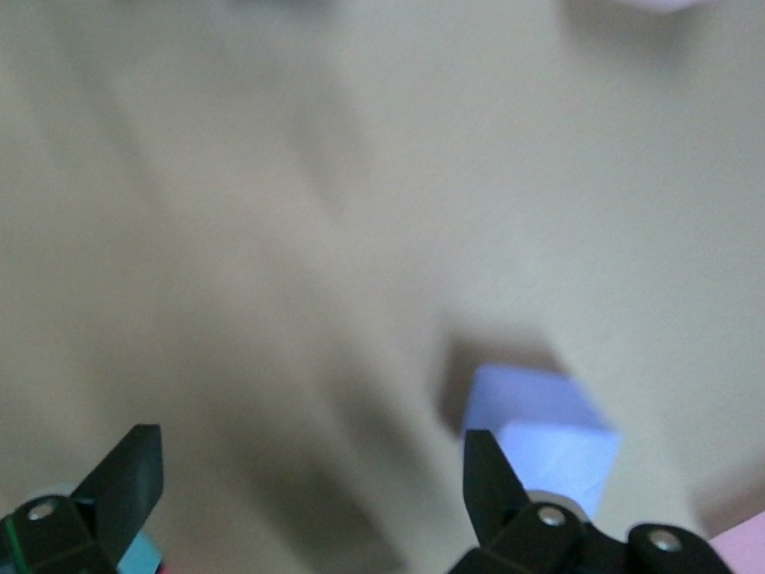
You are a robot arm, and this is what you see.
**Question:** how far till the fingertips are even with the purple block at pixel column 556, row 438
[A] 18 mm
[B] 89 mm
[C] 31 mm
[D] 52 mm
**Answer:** [B]

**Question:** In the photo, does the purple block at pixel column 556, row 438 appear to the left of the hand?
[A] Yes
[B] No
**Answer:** [B]

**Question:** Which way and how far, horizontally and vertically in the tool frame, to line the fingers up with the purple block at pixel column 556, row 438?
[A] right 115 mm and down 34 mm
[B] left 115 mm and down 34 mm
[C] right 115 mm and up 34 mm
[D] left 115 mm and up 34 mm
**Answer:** [A]

